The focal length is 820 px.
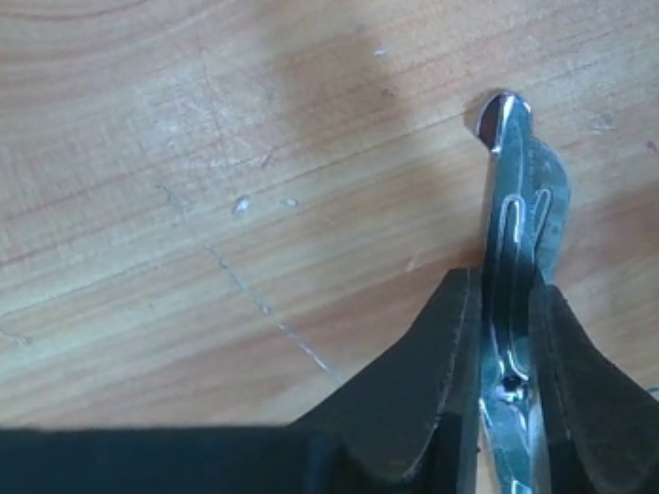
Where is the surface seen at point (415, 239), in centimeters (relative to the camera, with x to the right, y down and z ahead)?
(1.6, -0.1, 14.7)

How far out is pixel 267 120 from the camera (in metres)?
0.140

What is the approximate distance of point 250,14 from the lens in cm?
13.4

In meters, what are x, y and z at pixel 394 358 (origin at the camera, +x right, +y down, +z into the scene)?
(0.008, 0.014, 0.103)

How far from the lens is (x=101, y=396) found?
0.160 metres

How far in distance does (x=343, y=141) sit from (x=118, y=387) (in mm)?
61

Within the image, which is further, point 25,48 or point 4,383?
point 4,383

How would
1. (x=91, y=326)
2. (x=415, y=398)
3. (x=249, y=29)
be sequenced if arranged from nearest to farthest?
(x=415, y=398)
(x=249, y=29)
(x=91, y=326)

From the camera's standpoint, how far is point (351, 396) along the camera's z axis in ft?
0.302

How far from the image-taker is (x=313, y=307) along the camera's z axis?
153 mm

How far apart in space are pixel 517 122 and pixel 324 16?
3.7 centimetres

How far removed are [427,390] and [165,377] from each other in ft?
0.257

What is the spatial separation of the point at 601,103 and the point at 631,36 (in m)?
0.013

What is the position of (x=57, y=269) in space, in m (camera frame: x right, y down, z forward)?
(-0.045, 0.003, 0.151)

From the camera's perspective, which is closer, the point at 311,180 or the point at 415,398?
the point at 415,398

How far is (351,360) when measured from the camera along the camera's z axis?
0.157m

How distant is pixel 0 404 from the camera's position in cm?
16.1

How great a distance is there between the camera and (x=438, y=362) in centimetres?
10.0

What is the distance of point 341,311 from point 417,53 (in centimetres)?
4.9

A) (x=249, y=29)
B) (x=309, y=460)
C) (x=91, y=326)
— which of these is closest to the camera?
(x=309, y=460)

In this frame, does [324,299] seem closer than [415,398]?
No

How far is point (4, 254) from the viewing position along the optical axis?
151mm
